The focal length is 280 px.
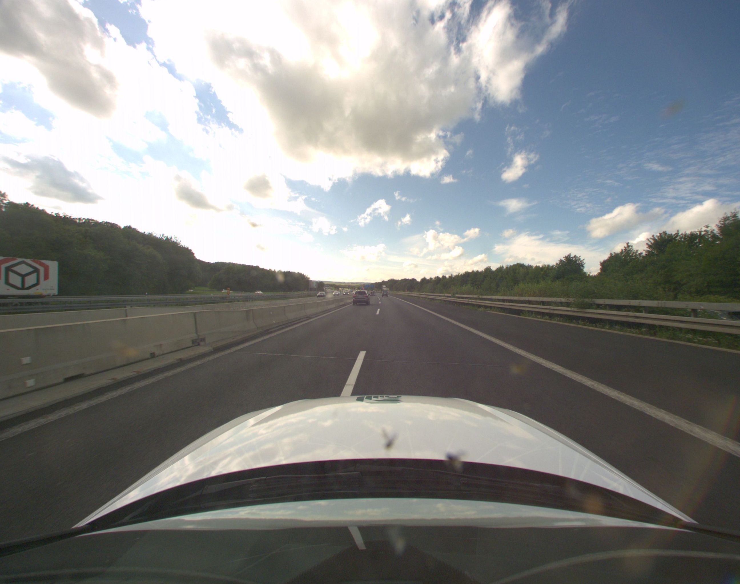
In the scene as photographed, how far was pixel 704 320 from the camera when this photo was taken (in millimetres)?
7140

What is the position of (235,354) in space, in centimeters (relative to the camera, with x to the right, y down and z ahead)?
(-347, 159, 690)

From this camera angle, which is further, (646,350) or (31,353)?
(646,350)

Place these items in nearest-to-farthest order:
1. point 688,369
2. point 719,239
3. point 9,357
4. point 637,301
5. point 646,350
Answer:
point 9,357 < point 688,369 < point 646,350 < point 637,301 < point 719,239

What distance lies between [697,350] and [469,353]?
5390mm

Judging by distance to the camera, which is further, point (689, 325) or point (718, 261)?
point (718, 261)

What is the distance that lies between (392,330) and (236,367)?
20.3 feet

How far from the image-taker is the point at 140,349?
5.87 metres

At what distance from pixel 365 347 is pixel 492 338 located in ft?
13.3

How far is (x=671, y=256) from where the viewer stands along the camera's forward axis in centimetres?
3392

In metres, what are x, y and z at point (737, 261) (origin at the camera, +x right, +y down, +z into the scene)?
(30.54, -2.46, 23.38)

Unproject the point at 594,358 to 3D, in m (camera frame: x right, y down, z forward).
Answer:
(4.72, 1.46, 5.95)

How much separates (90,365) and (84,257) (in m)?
52.0

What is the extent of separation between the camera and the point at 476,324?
12.2 meters

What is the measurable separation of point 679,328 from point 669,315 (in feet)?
1.64

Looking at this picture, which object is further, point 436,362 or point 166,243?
point 166,243

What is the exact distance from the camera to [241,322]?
33.8 feet

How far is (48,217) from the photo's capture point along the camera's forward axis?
120 feet

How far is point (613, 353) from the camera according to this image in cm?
643

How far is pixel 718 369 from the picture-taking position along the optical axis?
5.00 m

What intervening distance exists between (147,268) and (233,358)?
69358 mm

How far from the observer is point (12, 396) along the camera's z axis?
3861mm

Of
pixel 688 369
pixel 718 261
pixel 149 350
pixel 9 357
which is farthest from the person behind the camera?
pixel 718 261
